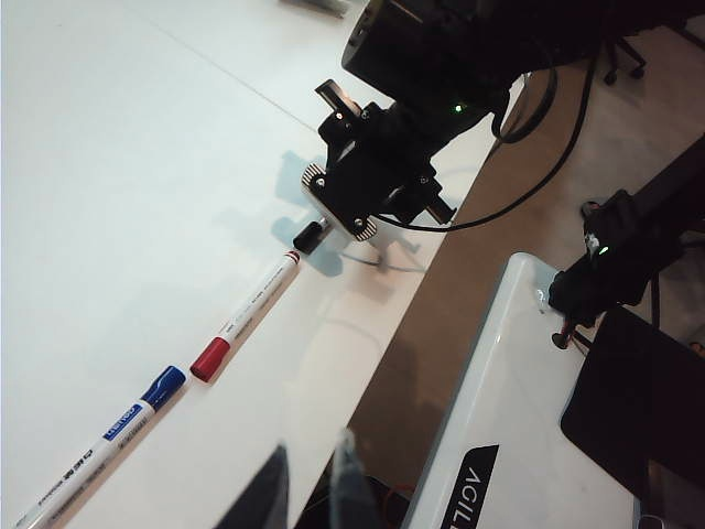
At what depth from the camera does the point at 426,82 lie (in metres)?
0.354

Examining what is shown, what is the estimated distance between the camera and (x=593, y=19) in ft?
1.027

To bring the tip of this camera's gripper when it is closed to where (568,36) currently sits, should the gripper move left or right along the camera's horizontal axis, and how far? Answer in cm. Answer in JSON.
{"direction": "right", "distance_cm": 14.2}

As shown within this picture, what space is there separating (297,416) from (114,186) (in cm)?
26.4

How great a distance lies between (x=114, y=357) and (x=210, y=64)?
1.249 feet

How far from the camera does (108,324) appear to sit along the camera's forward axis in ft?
1.256

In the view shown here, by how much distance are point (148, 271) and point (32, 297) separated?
0.083 meters

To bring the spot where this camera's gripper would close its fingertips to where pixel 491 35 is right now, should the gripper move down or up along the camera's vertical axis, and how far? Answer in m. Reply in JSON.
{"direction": "up", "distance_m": 0.187}

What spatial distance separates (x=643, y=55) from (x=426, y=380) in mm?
3095

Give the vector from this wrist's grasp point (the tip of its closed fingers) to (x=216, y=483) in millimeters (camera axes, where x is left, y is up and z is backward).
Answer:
(92, -113, -254)

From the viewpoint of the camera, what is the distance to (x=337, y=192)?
1.360ft

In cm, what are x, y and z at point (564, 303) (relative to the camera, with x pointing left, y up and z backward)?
(-22.6, -4.2, -56.0)

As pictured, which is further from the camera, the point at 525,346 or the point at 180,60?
the point at 180,60

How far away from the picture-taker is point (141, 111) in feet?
1.692

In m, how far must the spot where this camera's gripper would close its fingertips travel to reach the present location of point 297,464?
0.305

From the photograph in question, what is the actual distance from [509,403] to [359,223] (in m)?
0.228

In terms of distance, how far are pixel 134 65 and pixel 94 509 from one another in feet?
1.464

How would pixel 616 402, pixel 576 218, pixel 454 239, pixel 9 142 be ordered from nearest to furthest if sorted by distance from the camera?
pixel 9 142 < pixel 616 402 < pixel 454 239 < pixel 576 218

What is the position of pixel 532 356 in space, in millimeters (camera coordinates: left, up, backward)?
(-179, -95, -526)

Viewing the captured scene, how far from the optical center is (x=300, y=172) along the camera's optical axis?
550 millimetres

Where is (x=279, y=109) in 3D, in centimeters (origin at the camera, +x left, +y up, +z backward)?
(9.9, 18.6, -59.7)

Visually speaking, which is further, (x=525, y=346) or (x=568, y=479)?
(x=525, y=346)

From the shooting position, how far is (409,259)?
53.7cm

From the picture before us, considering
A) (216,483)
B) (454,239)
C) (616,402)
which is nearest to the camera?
(216,483)

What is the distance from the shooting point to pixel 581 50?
1.078ft

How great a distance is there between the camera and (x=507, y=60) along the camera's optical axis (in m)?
0.337
